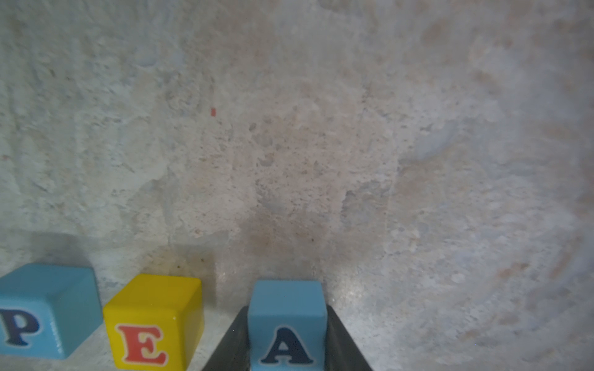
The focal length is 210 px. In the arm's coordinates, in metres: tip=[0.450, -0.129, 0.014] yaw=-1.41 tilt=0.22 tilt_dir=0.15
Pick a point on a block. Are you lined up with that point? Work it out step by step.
Block: at (284, 324)
Spot straight below the gripper: (288, 312)
Error right in the picture ~ -0.001 m
Error up in the picture ~ 0.013 m (measured parallel to the ground, though from here the point appears below the landing spot)
Picture right, in the arm's axes = (cos(yaw), sin(yaw)) = (cos(-1.41), sin(-1.41)) = (0.160, -0.987)
Picture up, in the arm's axes = (-sin(yaw), cos(yaw)) = (0.987, 0.160)
Move = error right * picture right + error up * picture up = -0.001 * (0.160, -0.987) + 0.013 * (0.987, 0.160) = (0.013, 0.003) m
Goal = tip + move = (0.450, -0.129) + (0.013, 0.003) = (0.463, -0.126) m
Length of the move = sqrt(0.013**2 + 0.003**2) = 0.013 m
Lined up (within 0.02 m)? 0.013 < 0.02, so yes
